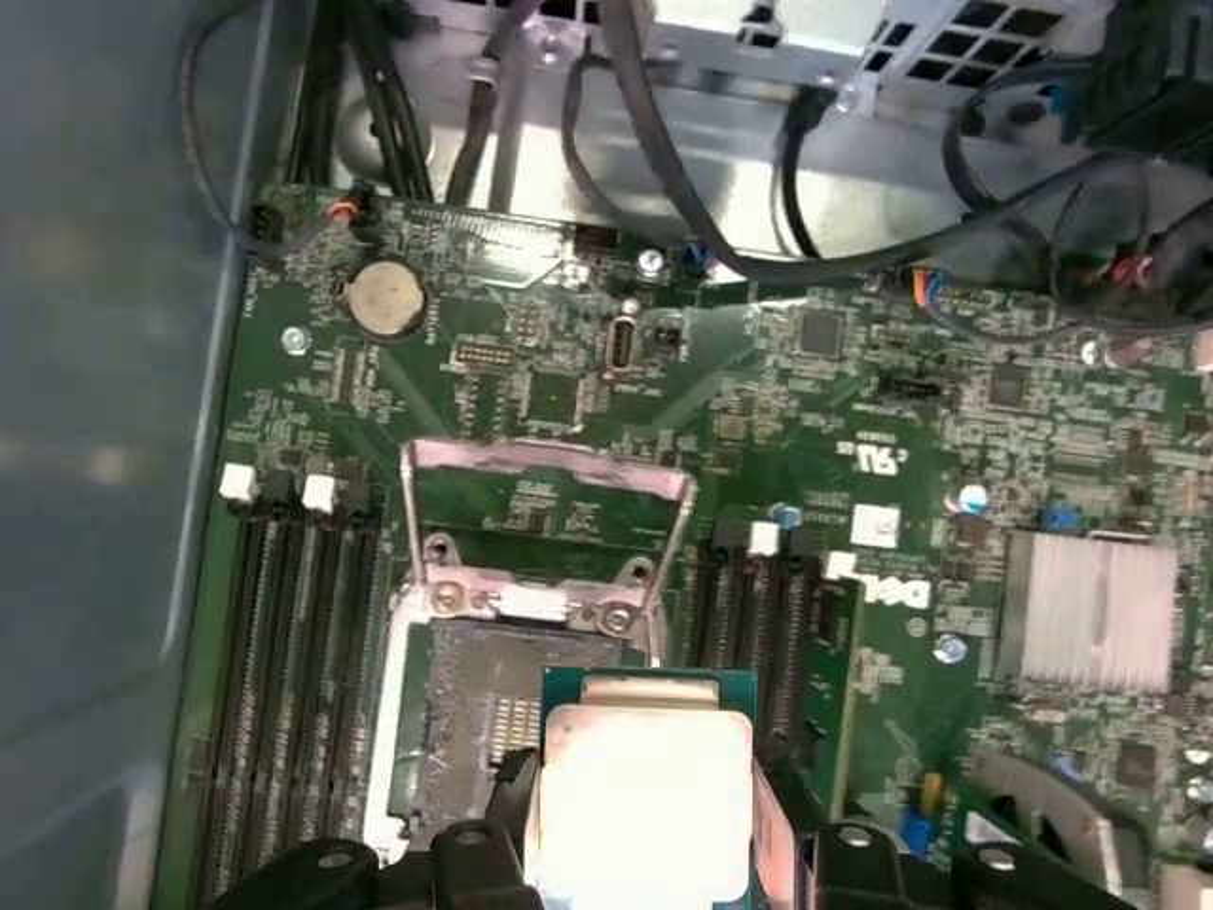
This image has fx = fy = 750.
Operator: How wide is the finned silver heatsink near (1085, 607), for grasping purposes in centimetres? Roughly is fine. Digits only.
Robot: 5
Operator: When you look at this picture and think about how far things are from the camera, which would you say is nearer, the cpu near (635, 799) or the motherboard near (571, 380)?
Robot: cpu
